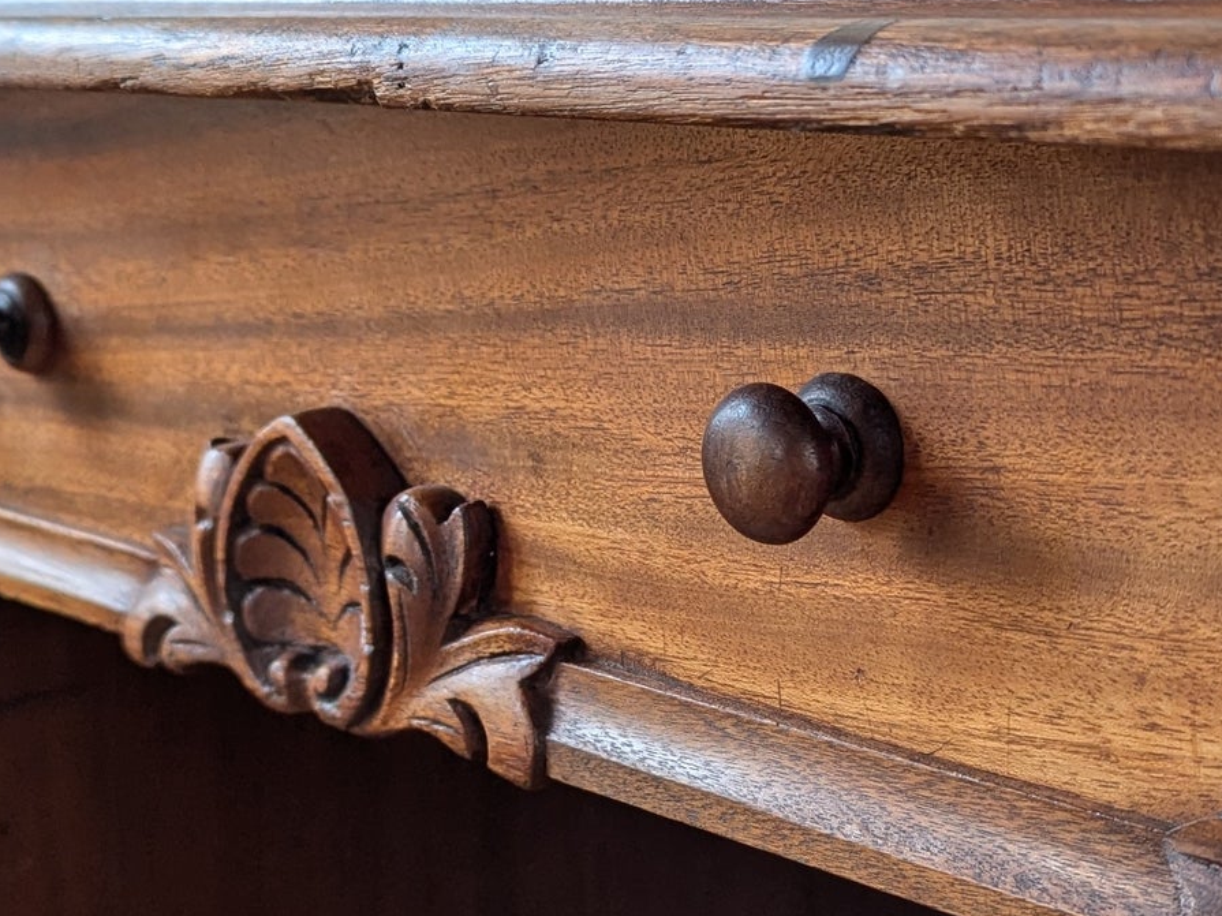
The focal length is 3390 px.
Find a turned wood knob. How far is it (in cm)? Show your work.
Location: (802, 456)
Opposite edges: (705, 477), (901, 434)
Size in the image = sqrt((901 - 705)^2 + (477 - 434)^2) = 201 px
True size ≈ 4.6 cm
Depth = focal length * true size / size in the image = 3390 * 4.6 / 201 = 77.6 cm
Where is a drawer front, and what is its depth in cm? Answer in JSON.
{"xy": [680, 275], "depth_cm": 81.2}
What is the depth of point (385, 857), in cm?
133.8
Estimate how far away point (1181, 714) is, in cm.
74.0
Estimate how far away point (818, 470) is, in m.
0.77
